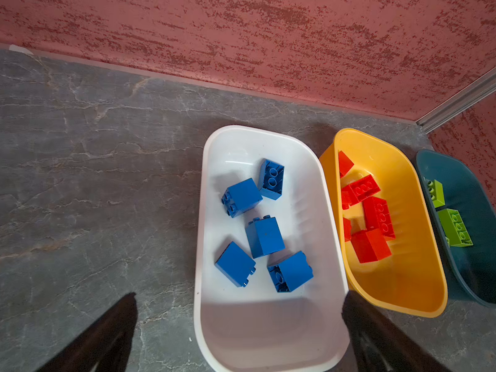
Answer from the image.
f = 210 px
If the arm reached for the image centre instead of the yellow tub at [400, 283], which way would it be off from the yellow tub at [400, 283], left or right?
Left.
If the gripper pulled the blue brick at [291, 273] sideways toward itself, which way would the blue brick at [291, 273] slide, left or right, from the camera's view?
Left.
